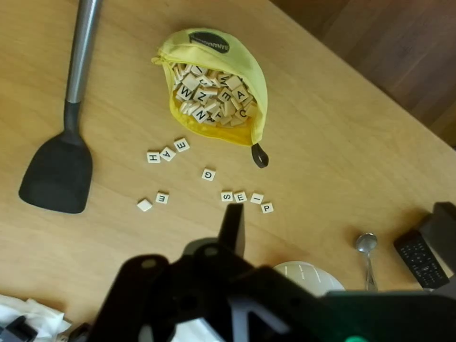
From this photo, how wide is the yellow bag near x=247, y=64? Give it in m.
Approximately 0.156 m.
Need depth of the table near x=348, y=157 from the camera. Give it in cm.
Roughly 57.8 cm.
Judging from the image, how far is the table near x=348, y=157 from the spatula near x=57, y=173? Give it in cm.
I'd say 45.6 cm.
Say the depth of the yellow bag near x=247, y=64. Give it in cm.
It's 45.4 cm away.
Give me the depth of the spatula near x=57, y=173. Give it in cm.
53.1 cm, roughly.
